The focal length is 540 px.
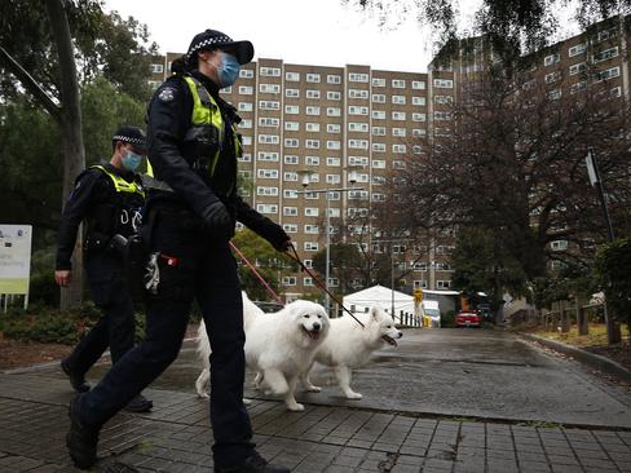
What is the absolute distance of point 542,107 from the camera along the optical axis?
24.6 meters

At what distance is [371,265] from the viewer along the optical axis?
177 feet

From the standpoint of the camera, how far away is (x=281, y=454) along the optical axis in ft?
10.4

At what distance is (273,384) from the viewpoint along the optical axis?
4.23 meters

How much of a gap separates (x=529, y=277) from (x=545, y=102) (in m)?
8.32

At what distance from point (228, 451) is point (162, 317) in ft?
2.34

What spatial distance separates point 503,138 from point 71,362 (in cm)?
2379

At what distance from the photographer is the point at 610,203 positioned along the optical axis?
2356 centimetres

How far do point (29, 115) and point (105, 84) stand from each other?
2.97m

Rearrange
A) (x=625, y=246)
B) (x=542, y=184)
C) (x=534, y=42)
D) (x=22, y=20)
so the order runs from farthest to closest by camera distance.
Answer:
(x=542, y=184)
(x=22, y=20)
(x=625, y=246)
(x=534, y=42)

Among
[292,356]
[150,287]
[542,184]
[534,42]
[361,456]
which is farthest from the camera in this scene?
[542,184]

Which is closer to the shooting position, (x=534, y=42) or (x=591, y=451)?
(x=591, y=451)

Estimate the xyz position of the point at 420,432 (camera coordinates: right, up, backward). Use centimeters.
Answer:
(72, -135, -378)

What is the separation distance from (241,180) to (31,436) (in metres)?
21.4

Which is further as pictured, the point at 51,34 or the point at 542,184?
the point at 542,184

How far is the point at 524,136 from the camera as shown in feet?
82.8

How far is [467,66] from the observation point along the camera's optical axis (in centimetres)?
660

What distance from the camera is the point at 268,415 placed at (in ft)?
13.6

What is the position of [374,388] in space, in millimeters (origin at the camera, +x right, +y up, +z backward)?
(595, -1551, -5573)

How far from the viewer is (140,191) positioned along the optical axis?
14.6 ft

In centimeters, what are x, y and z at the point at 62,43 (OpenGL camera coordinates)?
(-487, 373, -1017)

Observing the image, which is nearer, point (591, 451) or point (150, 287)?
point (150, 287)

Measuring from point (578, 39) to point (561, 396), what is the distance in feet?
12.3
